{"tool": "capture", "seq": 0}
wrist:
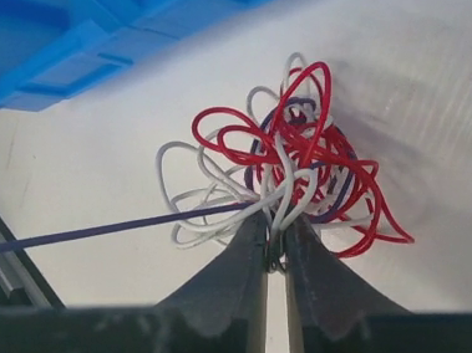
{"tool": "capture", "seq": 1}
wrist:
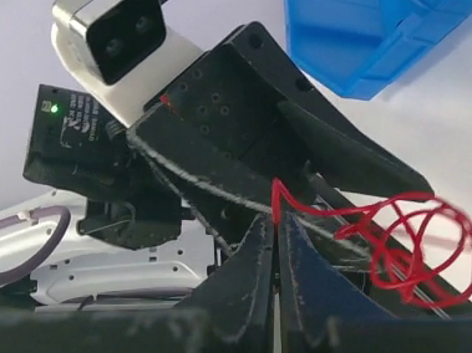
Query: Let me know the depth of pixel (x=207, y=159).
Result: 21.6 cm
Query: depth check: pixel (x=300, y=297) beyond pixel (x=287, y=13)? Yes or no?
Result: no
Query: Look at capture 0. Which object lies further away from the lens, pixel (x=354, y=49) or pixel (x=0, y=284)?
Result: pixel (x=0, y=284)
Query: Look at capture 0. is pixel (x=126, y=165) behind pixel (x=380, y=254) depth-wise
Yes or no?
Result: yes
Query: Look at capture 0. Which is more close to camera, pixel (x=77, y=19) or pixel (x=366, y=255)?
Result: pixel (x=366, y=255)
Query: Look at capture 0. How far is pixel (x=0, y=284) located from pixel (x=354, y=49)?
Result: 36.5 cm
